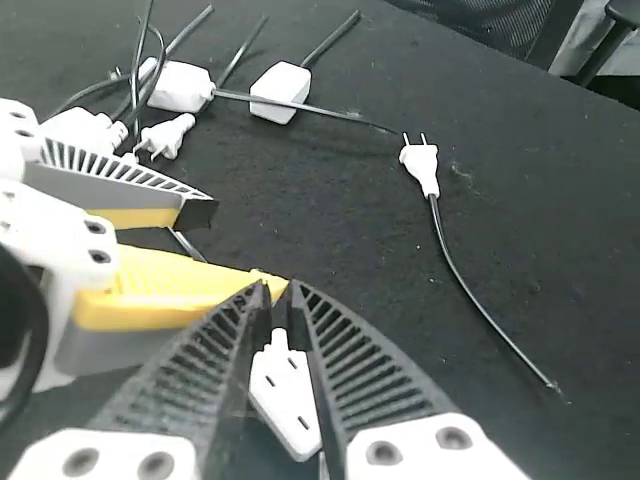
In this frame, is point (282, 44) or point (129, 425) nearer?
point (129, 425)

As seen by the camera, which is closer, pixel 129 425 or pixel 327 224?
pixel 129 425

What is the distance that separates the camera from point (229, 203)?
10.87 inches

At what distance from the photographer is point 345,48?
15.87 inches

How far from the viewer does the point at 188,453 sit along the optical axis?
72 millimetres

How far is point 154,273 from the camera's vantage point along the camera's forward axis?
0.390 feet

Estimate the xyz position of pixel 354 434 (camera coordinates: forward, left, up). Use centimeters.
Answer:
(8.0, -0.7, -3.5)

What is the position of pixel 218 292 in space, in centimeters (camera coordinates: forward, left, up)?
(12.7, 2.7, -1.7)

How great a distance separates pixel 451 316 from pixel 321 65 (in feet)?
0.799

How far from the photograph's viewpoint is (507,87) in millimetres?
384

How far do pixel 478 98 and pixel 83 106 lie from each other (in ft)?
0.981

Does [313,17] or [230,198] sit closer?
[230,198]

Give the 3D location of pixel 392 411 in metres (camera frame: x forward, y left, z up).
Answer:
(0.084, -0.014, -0.033)

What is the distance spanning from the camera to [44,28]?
1.264ft

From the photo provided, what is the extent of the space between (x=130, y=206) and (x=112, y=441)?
0.091 m

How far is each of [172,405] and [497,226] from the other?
0.801 ft

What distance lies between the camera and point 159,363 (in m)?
0.093

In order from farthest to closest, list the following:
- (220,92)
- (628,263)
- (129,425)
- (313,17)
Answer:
(313,17) > (220,92) > (628,263) > (129,425)

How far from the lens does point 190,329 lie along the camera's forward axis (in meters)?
0.103

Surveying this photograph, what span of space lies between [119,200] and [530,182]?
266mm

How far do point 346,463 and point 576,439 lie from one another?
18.1 cm

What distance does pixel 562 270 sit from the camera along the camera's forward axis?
0.867 ft

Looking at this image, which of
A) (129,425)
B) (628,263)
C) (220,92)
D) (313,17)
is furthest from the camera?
(313,17)
